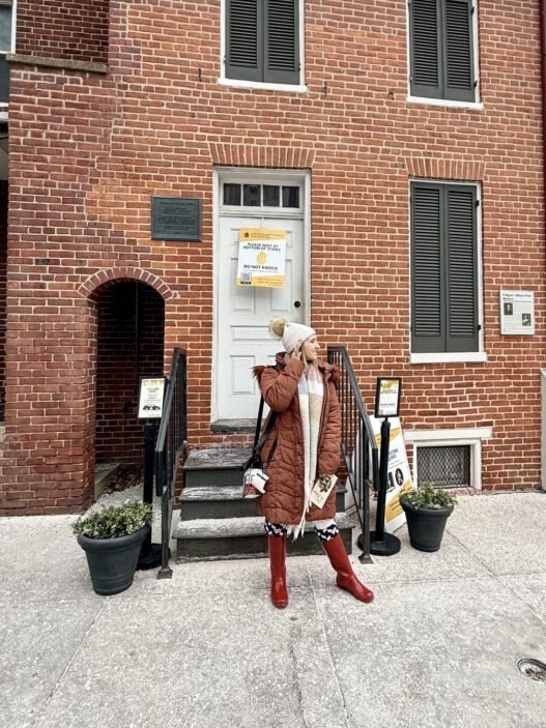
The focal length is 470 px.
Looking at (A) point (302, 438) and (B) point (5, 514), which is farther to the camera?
(B) point (5, 514)

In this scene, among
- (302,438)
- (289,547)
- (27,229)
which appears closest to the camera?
(302,438)

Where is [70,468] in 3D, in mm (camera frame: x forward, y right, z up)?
(4735, -1926, -998)

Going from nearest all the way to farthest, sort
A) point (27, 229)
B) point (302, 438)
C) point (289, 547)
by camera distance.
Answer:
1. point (302, 438)
2. point (289, 547)
3. point (27, 229)

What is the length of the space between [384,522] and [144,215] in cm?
373

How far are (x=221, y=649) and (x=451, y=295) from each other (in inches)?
166

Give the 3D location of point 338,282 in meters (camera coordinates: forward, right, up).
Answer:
(5.03, 0.72, 0.89)

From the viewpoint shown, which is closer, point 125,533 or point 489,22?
point 125,533

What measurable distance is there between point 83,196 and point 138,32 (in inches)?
71.5

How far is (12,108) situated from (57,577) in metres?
4.25

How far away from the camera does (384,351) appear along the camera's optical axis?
200 inches

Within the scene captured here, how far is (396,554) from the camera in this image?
3.80 meters

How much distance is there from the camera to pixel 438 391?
5167mm

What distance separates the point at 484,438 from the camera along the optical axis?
523cm

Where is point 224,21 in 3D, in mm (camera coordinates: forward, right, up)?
(5000, -513, 3705)

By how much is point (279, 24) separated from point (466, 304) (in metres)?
3.76

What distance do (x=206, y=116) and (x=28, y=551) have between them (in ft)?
14.3

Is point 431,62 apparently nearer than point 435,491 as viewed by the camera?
No

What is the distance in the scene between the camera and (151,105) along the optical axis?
191 inches

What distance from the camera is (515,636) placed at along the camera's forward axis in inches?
106

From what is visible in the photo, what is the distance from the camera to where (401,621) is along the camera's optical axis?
2.86 meters

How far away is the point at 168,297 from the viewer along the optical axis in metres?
4.83

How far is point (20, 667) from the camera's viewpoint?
8.55 ft
